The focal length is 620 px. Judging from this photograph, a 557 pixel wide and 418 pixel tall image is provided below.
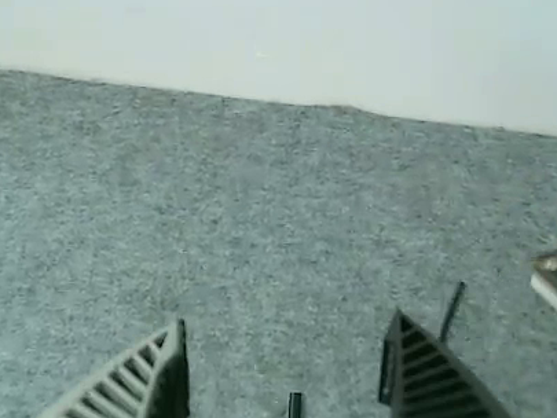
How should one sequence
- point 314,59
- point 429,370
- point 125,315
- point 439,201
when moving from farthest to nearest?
point 314,59 → point 439,201 → point 125,315 → point 429,370

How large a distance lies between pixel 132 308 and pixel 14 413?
7.7 centimetres

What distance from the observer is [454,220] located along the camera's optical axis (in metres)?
0.375

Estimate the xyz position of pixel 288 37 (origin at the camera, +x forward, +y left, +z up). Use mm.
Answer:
(430, -6, 117)

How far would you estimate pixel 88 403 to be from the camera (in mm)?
99

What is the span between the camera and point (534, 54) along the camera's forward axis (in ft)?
1.309

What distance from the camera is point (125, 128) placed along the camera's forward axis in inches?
17.50

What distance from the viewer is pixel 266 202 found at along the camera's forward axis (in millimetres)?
389

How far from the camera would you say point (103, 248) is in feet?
1.198

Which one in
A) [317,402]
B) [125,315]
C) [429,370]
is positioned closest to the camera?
[429,370]

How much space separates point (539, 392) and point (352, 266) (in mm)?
112

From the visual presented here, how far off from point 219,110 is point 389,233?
16.6cm

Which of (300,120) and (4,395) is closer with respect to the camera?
(4,395)

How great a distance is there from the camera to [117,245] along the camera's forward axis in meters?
0.366

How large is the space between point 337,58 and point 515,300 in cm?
20.0

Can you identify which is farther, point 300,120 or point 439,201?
point 300,120

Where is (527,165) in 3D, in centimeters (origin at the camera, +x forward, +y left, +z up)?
(40.8, -16.0, 2.8)

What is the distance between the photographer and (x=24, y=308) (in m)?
0.335

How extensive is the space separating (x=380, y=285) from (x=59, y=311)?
0.176 m

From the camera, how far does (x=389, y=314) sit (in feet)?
1.077

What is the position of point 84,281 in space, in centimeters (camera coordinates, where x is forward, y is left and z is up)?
(34.8, 11.0, -4.1)

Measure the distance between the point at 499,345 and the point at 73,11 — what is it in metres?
0.366

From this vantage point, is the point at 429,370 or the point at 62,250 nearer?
the point at 429,370
